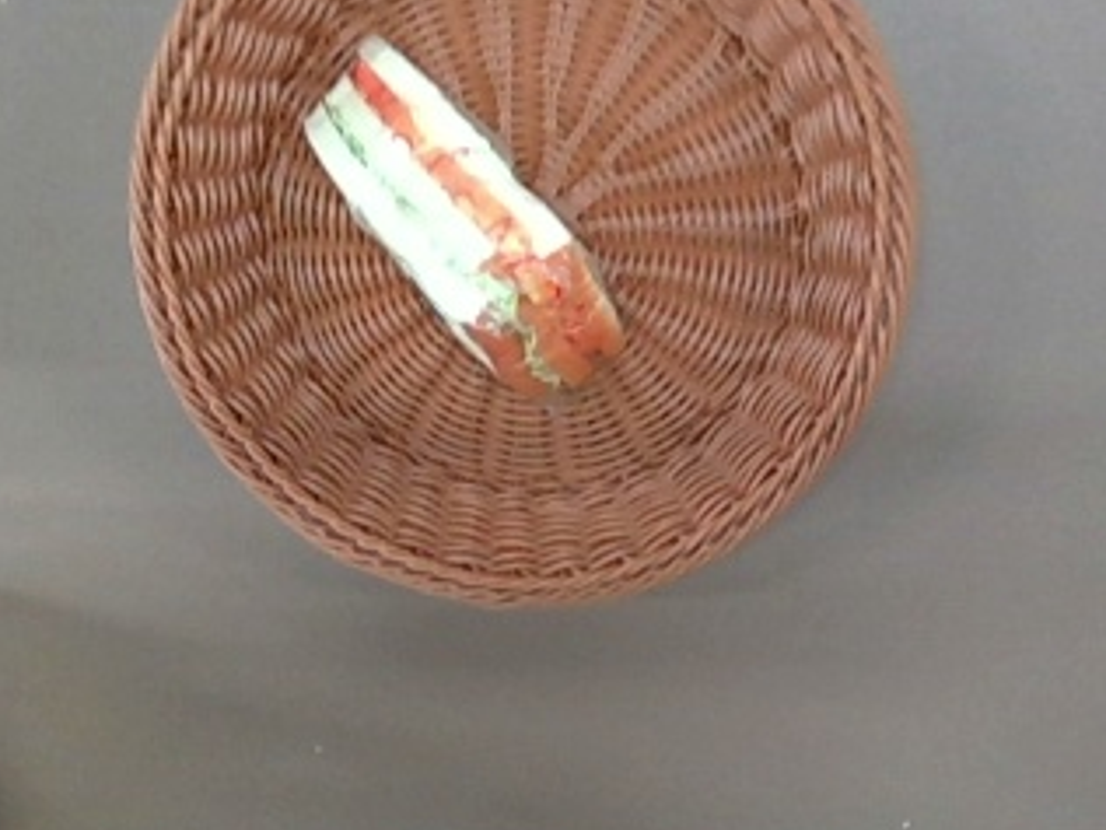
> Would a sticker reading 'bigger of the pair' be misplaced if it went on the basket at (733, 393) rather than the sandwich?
No.
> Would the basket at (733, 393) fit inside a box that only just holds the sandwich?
No.
